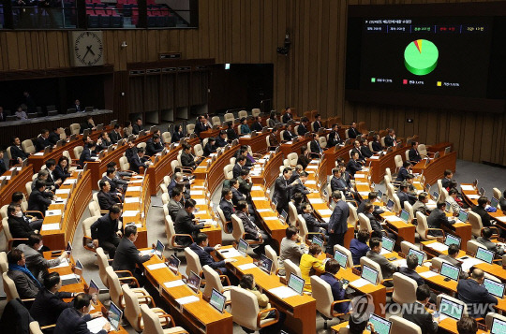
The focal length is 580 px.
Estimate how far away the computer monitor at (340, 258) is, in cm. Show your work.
Edge pixels: (341, 251), (341, 267)
Actual span ≈ 24.9 cm
Apparent span = 267 - 251 = 16 px
Distance = focal length · actual span / apparent span = 580 · 24.9 / 16 = 902.6 cm
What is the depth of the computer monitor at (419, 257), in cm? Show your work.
Edge pixels: (409, 249), (424, 261)
Actual span ≈ 30.8 cm
Apparent span = √((424 - 409)² + (261 - 249)²) = 19 px
Distance = focal length · actual span / apparent span = 580 · 30.8 / 19 = 940.2 cm
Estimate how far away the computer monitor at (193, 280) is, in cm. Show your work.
Edge pixels: (190, 271), (197, 292)
Actual span ≈ 30.5 cm
Apparent span = √((197 - 190)² + (292 - 271)²) = 22 px
Distance = focal length · actual span / apparent span = 580 · 30.5 / 22 = 804.1 cm
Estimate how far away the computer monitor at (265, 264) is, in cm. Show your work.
Edge pixels: (257, 262), (271, 271)
Actual span ≈ 23.6 cm
Apparent span = √((271 - 257)² + (271 - 262)²) = 17 px
Distance = focal length · actual span / apparent span = 580 · 23.6 / 17 = 805.2 cm
